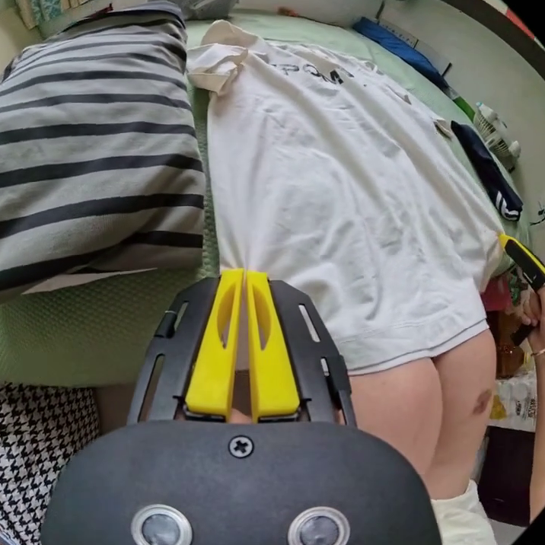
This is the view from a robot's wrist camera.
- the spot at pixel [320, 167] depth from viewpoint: 27.9 cm
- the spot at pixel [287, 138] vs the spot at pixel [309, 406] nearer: The spot at pixel [309, 406]
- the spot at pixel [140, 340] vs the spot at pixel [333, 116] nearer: The spot at pixel [140, 340]
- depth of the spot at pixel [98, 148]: 12.2 cm
